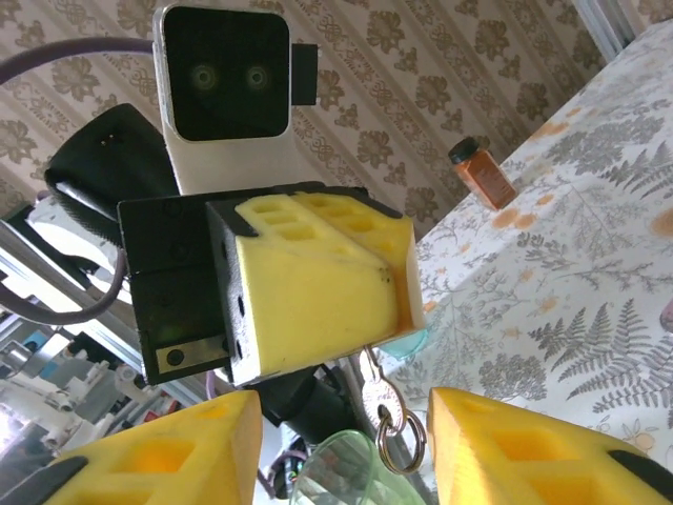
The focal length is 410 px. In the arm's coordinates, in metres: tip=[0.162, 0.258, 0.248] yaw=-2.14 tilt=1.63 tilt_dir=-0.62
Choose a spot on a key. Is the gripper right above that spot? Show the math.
Key: pixel (376, 397)
Where the gripper would land: (344, 408)
Gap right in the picture ≈ 0.004 m
Gap up in the picture ≈ 0.009 m
Picture right, in the arm's axes = (cos(yaw), sin(yaw)) = (cos(-2.14), sin(-2.14)) = (-0.539, -0.842)
Picture up, in the arm's axes = (-sin(yaw), cos(yaw)) = (0.842, -0.539)
Move = gap right × picture right + gap up × picture up = 0.004 × (-0.539, -0.842) + 0.009 × (0.842, -0.539) = (0.005, -0.008) m
Goal = tip + move = (0.162, 0.258) + (0.005, -0.008) = (0.167, 0.250) m
Distance to move = √(0.005² + (-0.008)²) = 0.009 m
Lined up (within 0.02 m)? 0.009 < 0.02, so yes
